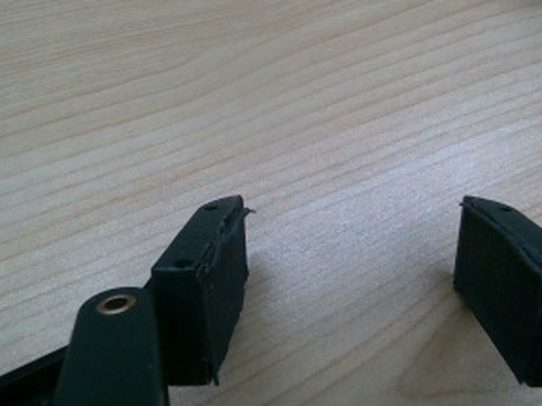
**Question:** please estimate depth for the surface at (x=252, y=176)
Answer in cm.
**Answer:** Somewhere near 12.8 cm.

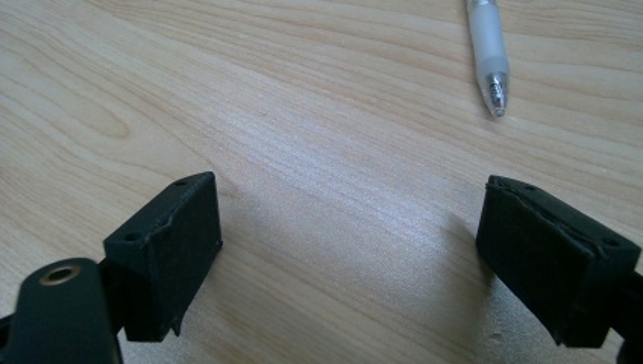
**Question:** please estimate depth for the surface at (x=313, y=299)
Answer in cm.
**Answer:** Somewhere near 9.3 cm.

